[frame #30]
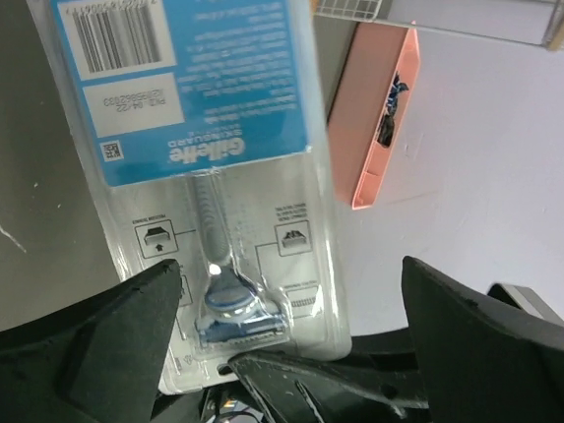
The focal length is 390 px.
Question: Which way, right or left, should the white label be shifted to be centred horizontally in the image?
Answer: right

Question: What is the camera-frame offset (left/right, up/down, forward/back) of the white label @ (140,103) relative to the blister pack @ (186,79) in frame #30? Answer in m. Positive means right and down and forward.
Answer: -0.017, 0.008, 0.001

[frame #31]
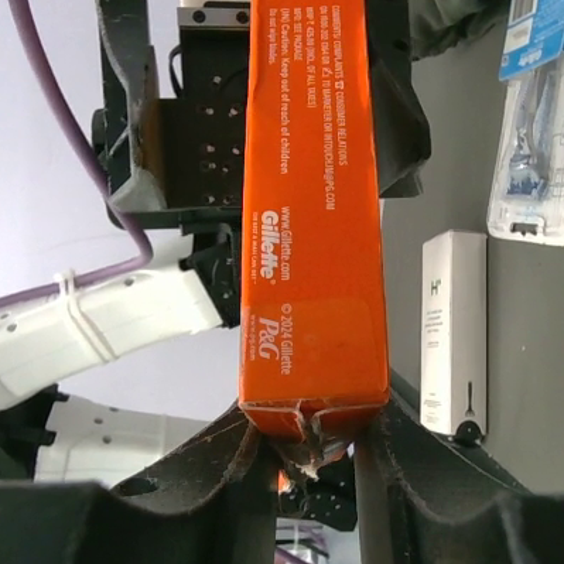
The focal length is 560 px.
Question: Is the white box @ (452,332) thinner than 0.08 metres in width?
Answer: yep

